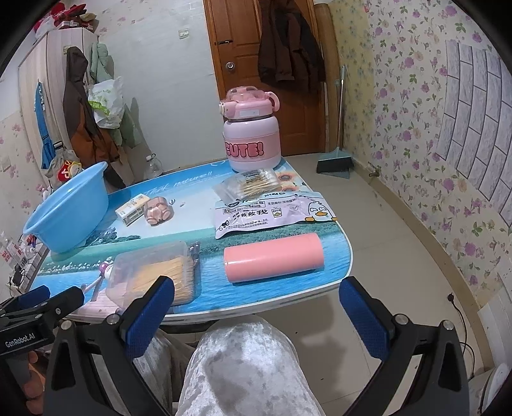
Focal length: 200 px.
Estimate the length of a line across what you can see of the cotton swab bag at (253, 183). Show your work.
Actual size ~ 10.1 cm
Opposite edges: (215, 193), (277, 178)
Size in pixels = sqrt((277 - 215)**2 + (193 - 178)**2) = 64 px
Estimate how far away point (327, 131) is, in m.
1.575
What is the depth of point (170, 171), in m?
1.679
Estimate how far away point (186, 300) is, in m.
0.162
